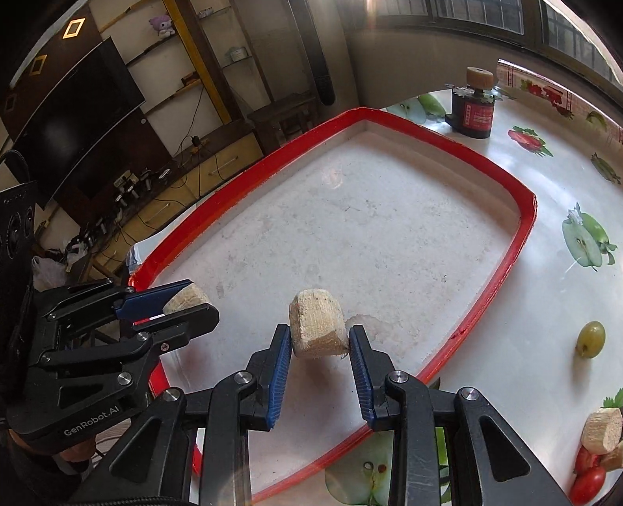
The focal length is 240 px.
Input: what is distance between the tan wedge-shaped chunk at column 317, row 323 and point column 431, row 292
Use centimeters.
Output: 8.0
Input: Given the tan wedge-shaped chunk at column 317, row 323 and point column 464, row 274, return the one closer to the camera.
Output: tan wedge-shaped chunk at column 317, row 323
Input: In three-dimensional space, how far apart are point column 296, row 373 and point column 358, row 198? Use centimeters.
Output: 14.2
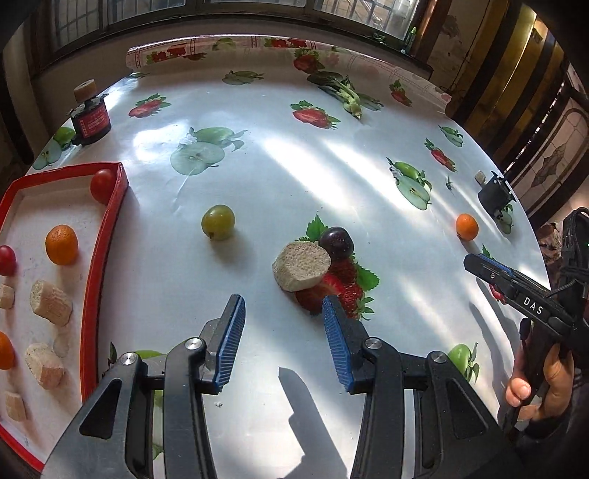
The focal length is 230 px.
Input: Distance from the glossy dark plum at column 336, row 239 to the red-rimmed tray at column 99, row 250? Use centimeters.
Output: 18.3
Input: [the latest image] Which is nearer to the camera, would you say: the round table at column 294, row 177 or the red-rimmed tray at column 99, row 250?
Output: red-rimmed tray
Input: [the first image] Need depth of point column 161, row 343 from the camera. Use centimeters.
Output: 10.1
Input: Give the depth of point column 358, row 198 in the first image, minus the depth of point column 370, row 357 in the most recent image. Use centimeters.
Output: 12.5
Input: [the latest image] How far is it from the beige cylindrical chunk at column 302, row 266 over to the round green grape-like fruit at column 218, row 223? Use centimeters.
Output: 7.0
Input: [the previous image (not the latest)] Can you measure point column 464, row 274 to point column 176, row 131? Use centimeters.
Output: 208.0
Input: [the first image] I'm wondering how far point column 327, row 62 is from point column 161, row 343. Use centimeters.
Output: 188.8
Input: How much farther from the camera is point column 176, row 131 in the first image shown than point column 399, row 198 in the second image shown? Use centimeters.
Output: 129.5
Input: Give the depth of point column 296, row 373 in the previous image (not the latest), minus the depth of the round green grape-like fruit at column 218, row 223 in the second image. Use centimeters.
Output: -3.1
